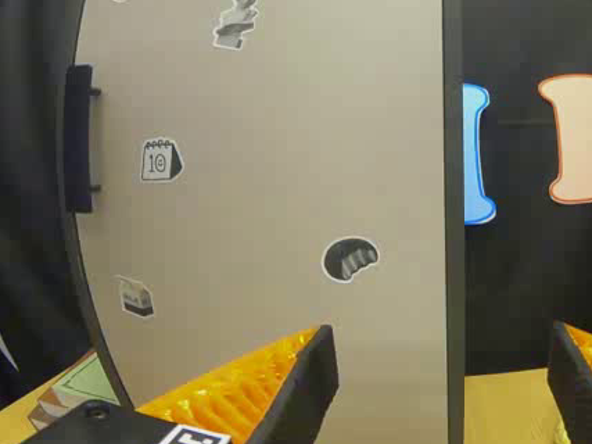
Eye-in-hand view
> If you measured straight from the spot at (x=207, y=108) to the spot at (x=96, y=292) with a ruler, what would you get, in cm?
It's about 24.7 cm.
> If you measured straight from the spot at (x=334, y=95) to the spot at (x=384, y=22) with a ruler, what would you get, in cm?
It's about 7.9 cm.
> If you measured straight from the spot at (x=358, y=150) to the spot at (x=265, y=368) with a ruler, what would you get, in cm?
It's about 25.5 cm.
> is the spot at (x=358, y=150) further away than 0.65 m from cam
no
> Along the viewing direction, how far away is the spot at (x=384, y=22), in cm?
Somewhere near 31.8 cm.
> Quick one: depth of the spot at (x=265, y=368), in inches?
I'd say 5.1 in.
